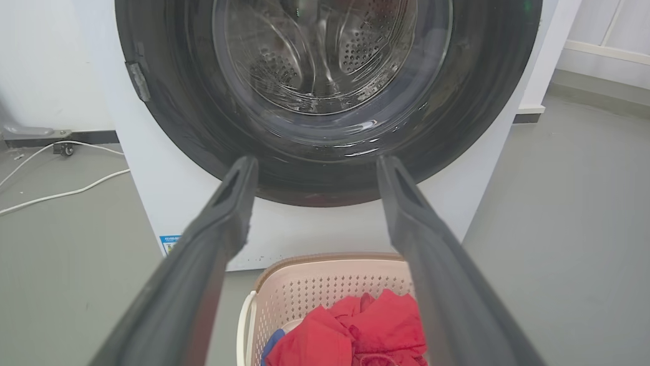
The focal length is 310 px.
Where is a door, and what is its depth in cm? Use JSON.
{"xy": [317, 163], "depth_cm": 45.7}
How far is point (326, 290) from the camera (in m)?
0.538
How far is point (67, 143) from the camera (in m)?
1.010
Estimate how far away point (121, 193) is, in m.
0.864
